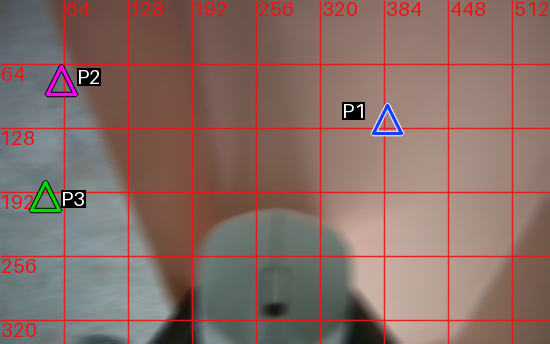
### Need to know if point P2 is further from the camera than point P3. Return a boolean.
False

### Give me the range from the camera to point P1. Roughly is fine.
Roughly 81 millimetres.

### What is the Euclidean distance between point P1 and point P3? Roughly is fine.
Roughly 194 millimetres.

